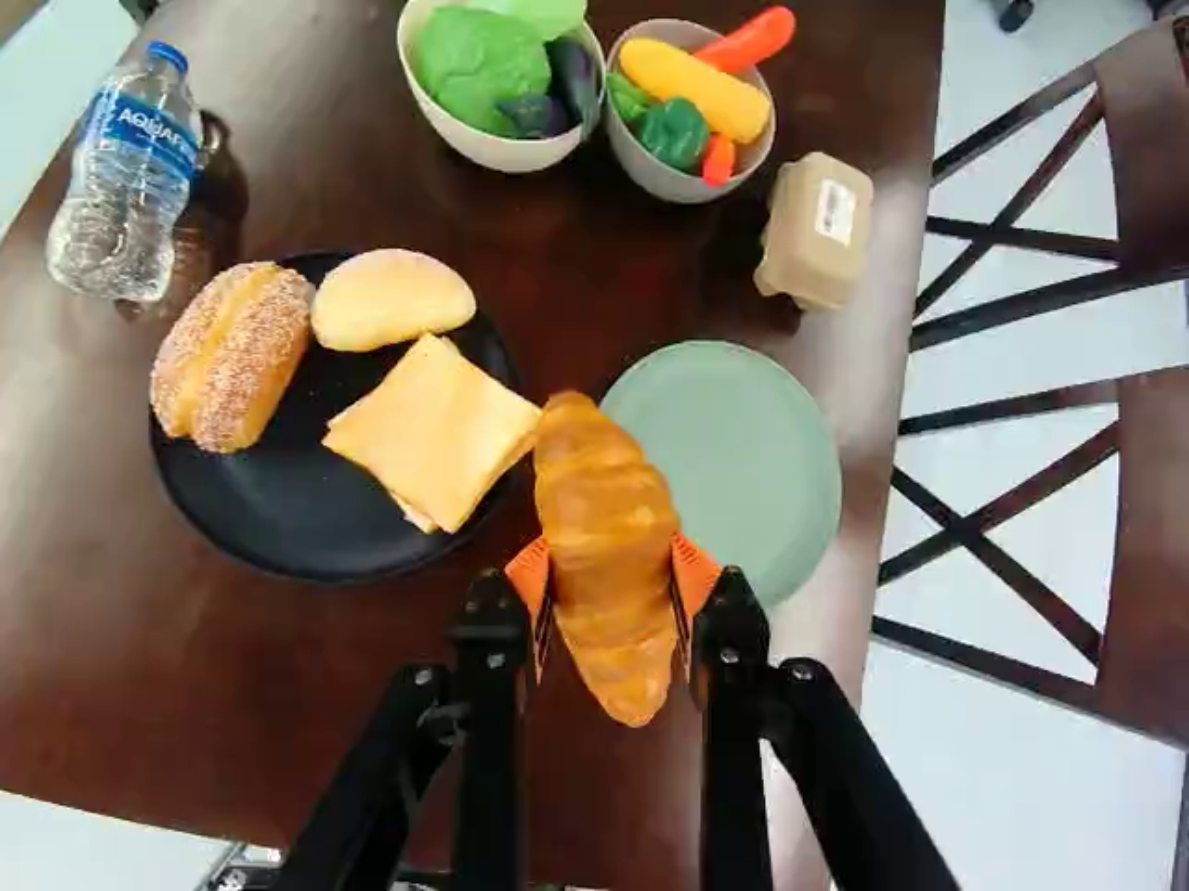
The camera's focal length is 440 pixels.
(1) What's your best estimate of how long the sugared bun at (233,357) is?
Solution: The maximum extent of the sugared bun at (233,357) is roughly 0.130 m.
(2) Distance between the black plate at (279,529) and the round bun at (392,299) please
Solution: The distance separating the black plate at (279,529) and the round bun at (392,299) is roughly 0.185 m.
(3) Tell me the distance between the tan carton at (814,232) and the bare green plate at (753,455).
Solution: From the tan carton at (814,232) to the bare green plate at (753,455) it is 0.212 m.
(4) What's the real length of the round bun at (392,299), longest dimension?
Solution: End to end, the round bun at (392,299) spans about 0.105 m.
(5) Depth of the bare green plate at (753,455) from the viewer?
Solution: The z-distance from the camera to the bare green plate at (753,455) is 0.422 m.
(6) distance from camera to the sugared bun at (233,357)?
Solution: In camera coordinates, the sugared bun at (233,357) has a depth of 0.279 m.
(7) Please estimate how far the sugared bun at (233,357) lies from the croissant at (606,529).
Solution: The segment joining the sugared bun at (233,357) and the croissant at (606,529) has a length of 0.281 m.
